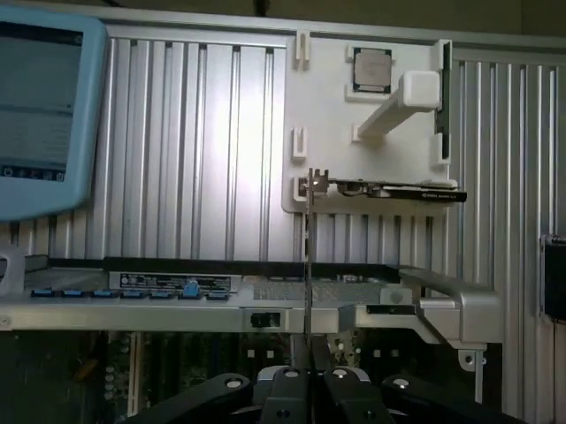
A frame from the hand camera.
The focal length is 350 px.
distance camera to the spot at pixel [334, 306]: 0.244 m
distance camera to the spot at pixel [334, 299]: 0.268 m
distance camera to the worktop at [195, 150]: 0.404 m
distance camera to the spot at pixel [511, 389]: 0.422 m
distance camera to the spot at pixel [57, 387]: 0.295 m
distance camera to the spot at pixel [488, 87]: 0.434 m
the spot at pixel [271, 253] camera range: 0.408 m
